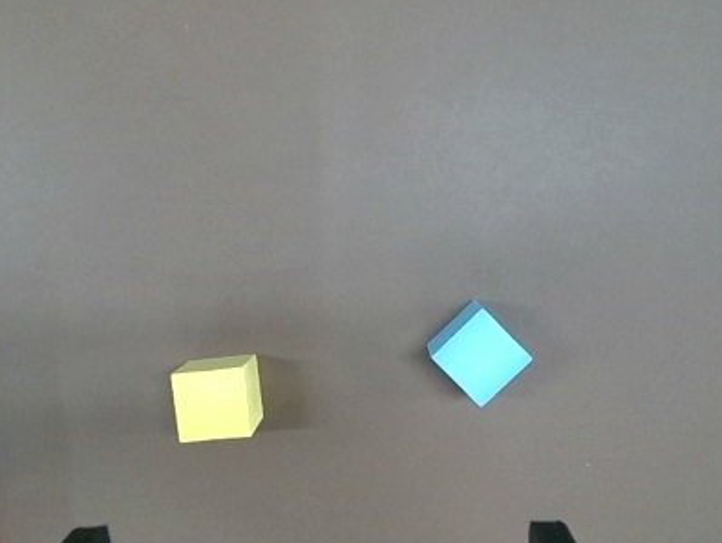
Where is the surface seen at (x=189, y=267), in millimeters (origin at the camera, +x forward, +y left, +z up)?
(646, 156, 3)

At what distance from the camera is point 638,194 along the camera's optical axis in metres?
0.619

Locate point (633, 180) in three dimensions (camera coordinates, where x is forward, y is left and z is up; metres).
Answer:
(0.618, -0.240, 0.080)

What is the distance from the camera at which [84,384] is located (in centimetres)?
66.0

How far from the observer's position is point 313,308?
64.3 centimetres

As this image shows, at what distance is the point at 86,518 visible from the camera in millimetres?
670

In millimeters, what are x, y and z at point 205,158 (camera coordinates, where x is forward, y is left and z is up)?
(637, 139, 102)

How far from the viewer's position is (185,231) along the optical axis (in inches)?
25.32

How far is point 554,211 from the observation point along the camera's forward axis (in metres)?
0.624

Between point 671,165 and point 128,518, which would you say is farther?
point 128,518

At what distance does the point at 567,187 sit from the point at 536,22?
0.476ft

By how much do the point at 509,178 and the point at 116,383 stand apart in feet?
1.329

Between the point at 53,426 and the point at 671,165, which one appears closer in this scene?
the point at 671,165

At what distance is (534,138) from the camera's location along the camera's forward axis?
2.034 ft

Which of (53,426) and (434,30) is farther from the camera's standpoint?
(53,426)

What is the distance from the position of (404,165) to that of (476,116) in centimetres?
7.6

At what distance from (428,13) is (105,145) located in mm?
311

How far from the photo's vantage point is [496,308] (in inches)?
24.95

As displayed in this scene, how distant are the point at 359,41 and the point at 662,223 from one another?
0.312 meters

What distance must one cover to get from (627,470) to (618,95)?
33.6 centimetres

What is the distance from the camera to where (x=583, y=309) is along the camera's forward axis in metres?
0.630
